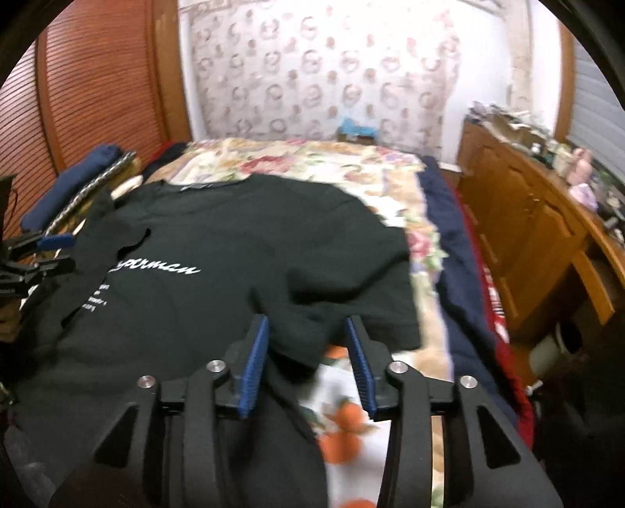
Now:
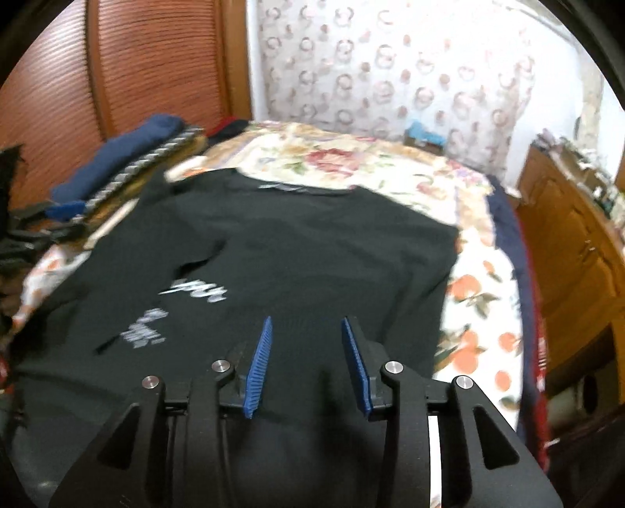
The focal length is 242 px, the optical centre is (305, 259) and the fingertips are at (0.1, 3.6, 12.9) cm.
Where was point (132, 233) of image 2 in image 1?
[85, 241]
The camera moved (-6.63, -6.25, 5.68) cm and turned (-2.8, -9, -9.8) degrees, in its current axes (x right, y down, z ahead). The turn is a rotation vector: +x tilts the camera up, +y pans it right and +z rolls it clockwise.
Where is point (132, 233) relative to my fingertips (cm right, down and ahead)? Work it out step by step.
Match in image 1: (85, 241)
Lens distortion: too large to triangulate
Depth ≈ 23.8 cm
Right of the camera ≈ -21.0 cm
Down from the camera ≈ -3.1 cm
From the fingertips = (right, down, depth) - fingertips = (-21.0, -3.1, 23.8) - (0.1, 3.6, 12.9) = (-21.1, -6.7, 10.9) cm
Between the fingers? no
